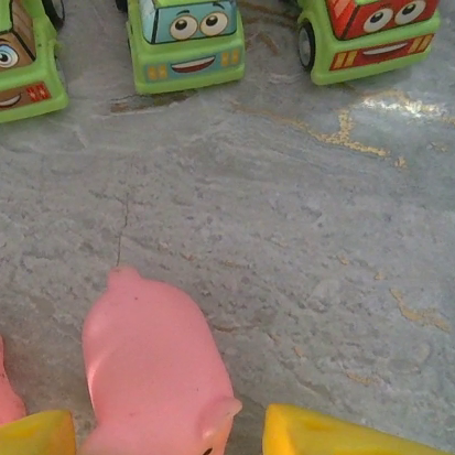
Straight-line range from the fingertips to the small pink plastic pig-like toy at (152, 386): 1.5 cm.
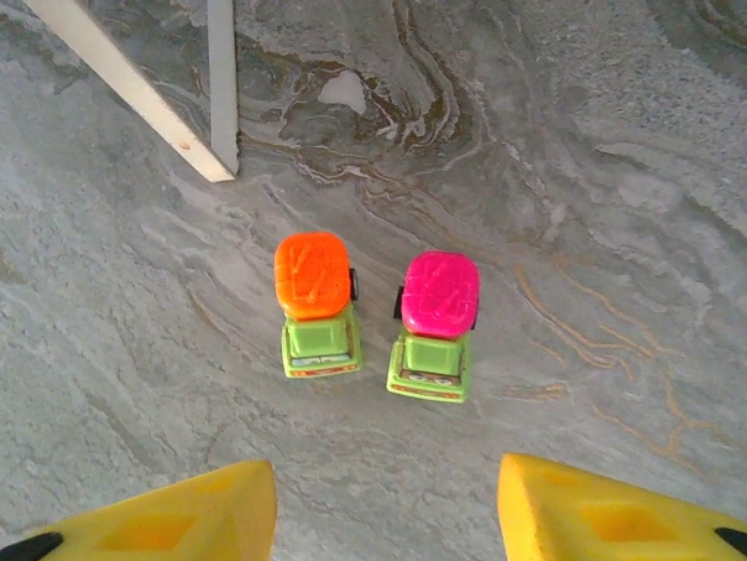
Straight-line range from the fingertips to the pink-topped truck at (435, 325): 7.3 cm.
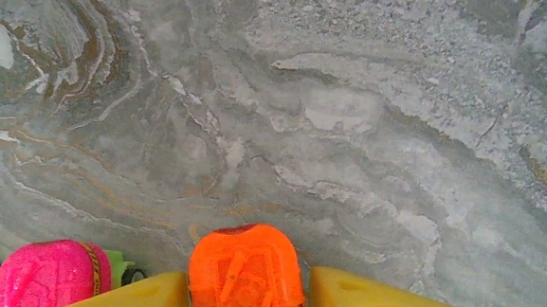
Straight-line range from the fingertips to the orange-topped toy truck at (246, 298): 1.6 cm.
